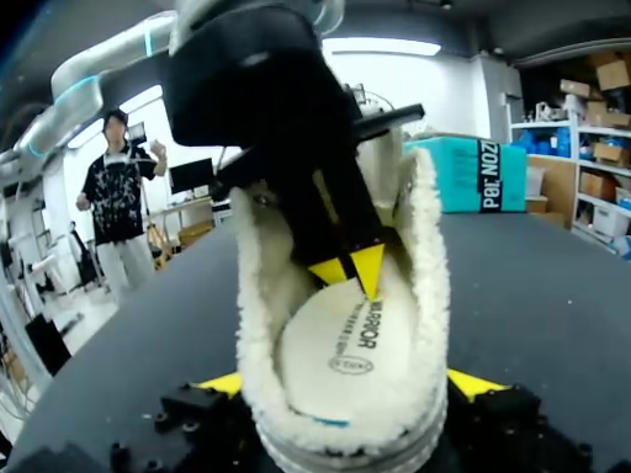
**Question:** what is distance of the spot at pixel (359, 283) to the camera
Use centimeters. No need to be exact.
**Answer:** The spot at pixel (359, 283) sits about 15 centimeters away.

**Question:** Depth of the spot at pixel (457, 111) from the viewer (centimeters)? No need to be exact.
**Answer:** It's about 312 centimeters away.

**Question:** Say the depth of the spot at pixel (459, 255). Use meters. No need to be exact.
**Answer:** Somewhere near 0.24 meters.

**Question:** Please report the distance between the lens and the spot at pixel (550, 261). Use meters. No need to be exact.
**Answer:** Its depth is about 0.20 meters.

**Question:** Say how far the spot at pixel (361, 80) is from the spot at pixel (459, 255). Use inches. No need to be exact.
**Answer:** They're about 144 inches apart.

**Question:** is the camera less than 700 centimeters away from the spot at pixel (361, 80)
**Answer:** Yes

